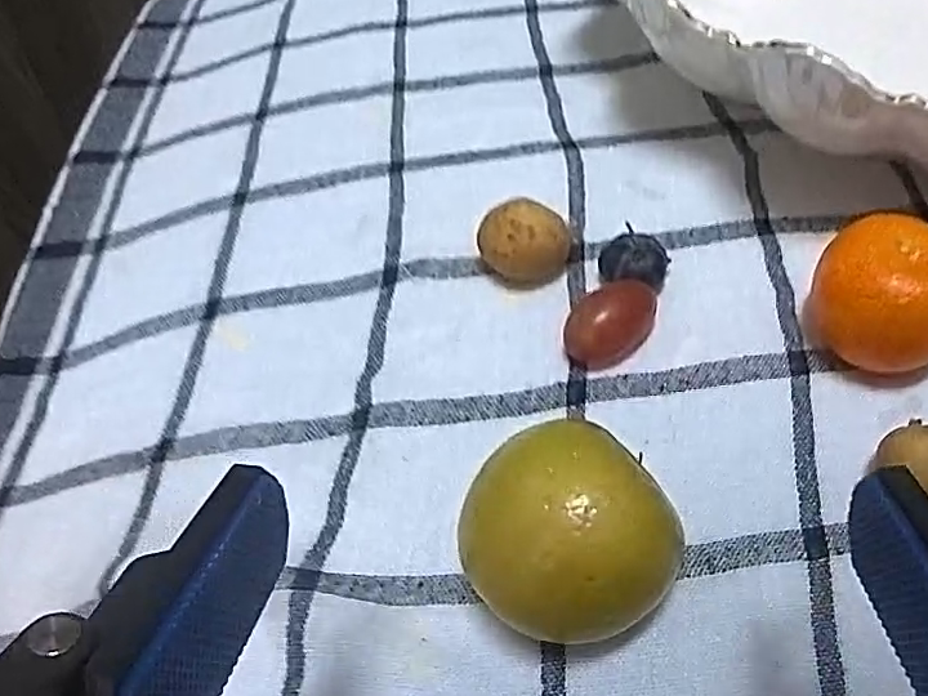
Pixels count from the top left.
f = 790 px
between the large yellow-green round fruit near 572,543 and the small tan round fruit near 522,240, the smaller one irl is the small tan round fruit.
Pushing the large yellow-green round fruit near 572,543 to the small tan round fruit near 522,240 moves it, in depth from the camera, farther
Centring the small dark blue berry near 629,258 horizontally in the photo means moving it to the left.
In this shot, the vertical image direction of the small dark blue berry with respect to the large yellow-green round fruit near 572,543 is up.
